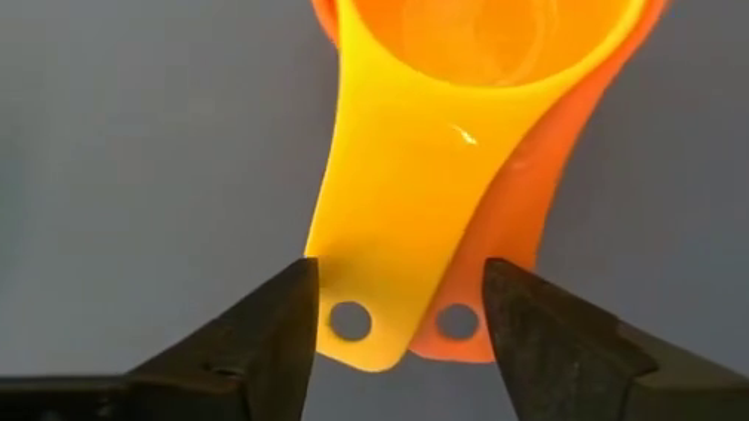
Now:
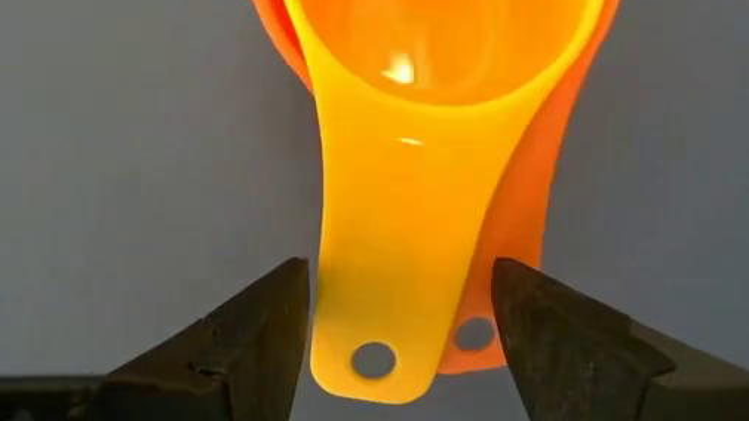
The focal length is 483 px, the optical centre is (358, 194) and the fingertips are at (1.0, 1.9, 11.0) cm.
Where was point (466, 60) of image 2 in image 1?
[507, 51]
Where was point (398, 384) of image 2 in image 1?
[373, 350]
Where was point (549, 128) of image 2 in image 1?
[567, 124]
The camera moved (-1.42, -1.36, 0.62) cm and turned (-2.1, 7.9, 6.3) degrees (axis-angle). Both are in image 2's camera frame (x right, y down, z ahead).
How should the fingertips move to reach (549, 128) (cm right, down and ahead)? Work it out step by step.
In image 1: (567, 124)
Lens distortion: small
Corrected for the turn = (567, 124) rotated by (2.1, -7.9, -6.3) degrees = (484, 91)
Shift in x = 484 − 549 = -65 px
Pixels from centre = 484 − 358 = 126 px
Depth = (focal length × move right − pixels from centre × move ahead) ÷ shift = (483 × (-1.42) − 126 × 0.62) ÷ (-65) = (-685.86 − 78.12) ÷ (-65) = -763.98 ÷ (-65) = 11.8 cm
Right of the camera = (x − centre x) × depth ÷ focal length = (549 − 358) × 11.8 ÷ 483 = 4.7 cm
Down from the camera = (y − centre y) × depth ÷ focal length = (128 − 194) × 11.8 ÷ 483 = -1.6 cm
Offset = (right, down, depth) − fingertips = (4.7, -1.6, 11.8) − (1.0, 1.9, 11.0) = (3.7, -3.5, 0.8) cm
If I closed now, would that point be between the fingertips? no
